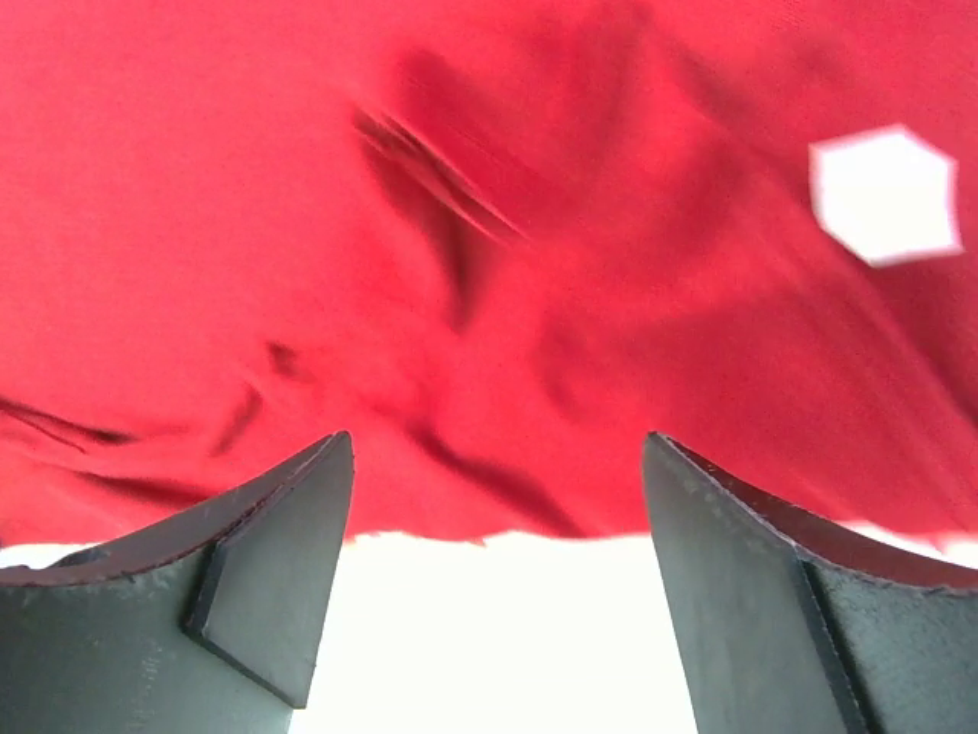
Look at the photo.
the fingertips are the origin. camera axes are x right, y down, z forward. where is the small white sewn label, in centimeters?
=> 10.7, -7.2, 1.7
